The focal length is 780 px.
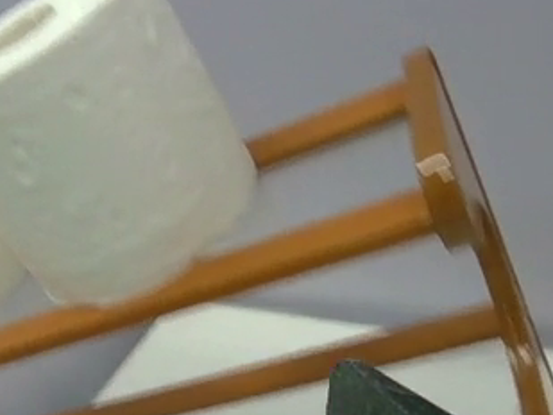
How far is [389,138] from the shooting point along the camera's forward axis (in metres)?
0.357

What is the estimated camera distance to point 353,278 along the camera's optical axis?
0.665 meters

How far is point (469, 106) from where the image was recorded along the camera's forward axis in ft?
1.632

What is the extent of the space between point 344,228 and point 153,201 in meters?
0.070

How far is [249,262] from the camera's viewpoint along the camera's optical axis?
28.6cm

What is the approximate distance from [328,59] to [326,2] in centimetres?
4.1

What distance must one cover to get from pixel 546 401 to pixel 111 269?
0.608 feet

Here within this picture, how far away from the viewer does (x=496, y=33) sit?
45.6cm

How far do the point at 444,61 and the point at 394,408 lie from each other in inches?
15.48

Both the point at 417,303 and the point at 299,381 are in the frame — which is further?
the point at 417,303

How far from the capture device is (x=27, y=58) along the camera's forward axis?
0.836ft

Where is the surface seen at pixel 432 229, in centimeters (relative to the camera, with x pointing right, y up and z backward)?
(4.9, -0.8, -26.3)

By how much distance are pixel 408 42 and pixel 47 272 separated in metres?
0.276

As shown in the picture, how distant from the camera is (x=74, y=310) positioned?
314mm

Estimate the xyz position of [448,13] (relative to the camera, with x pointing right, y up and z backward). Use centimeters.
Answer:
(9.3, 10.6, -46.3)

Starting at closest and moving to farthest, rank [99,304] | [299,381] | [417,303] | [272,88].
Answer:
[99,304] → [299,381] → [272,88] → [417,303]

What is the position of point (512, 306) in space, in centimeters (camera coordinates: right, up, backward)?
(10.2, -4.5, -36.0)

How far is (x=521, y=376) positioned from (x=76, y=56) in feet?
0.742

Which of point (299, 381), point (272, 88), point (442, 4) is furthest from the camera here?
point (272, 88)

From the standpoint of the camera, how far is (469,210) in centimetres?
26.3

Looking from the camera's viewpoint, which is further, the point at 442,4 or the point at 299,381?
the point at 442,4

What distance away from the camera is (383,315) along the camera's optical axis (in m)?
0.680
